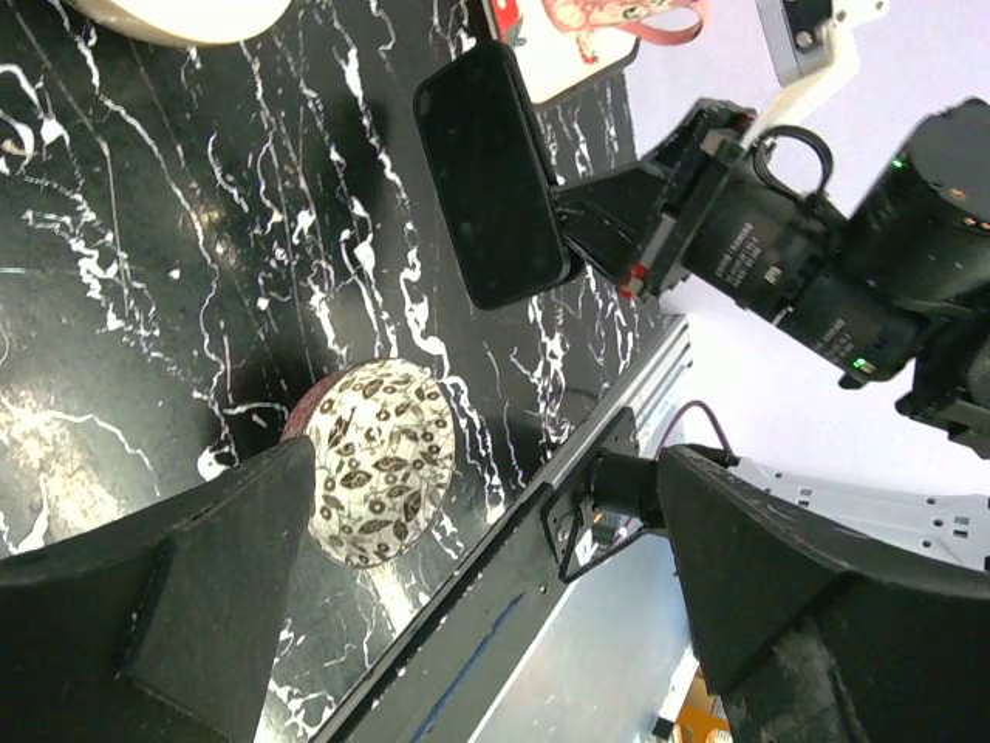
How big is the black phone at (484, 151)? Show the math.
Actual span ≈ 14.0 cm
Opposite edges: (457, 59), (528, 294)
Span in the image = sqrt((528 - 457)^2 + (294 - 59)^2) = 245 px
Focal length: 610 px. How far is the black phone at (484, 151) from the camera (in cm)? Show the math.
Depth = focal length * actual span / span in the image = 610 * 14.0 / 245 = 34.9 cm
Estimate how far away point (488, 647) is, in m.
0.518
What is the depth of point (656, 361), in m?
0.772
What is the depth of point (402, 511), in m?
0.374
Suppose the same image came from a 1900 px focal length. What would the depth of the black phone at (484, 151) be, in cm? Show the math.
Depth = focal length * actual span / span in the image = 1900 * 14.0 / 245 = 108.6 cm
